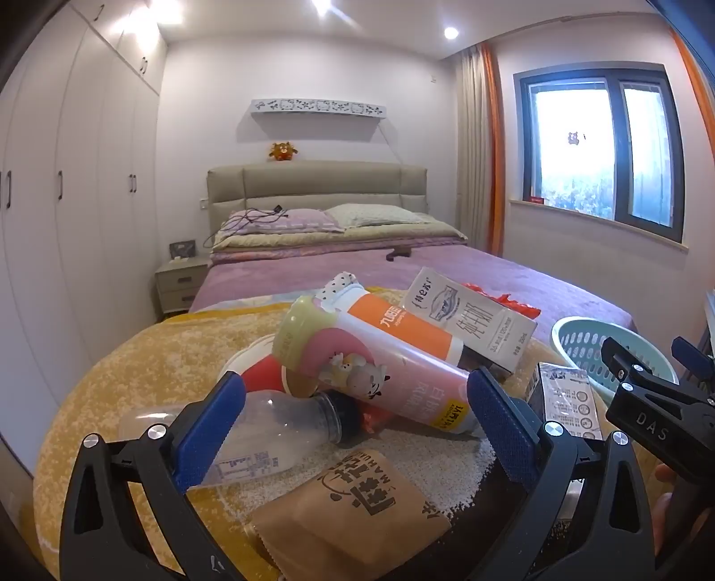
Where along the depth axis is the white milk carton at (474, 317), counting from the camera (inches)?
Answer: 9.6 inches
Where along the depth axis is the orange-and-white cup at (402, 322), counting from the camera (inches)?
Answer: 8.9 inches
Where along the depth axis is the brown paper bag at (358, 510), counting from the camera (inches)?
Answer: 3.9 inches
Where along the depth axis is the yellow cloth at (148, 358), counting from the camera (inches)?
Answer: 9.4 inches
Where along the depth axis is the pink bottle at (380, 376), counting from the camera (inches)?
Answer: 6.2 inches
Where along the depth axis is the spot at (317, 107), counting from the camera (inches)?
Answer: 73.5 inches
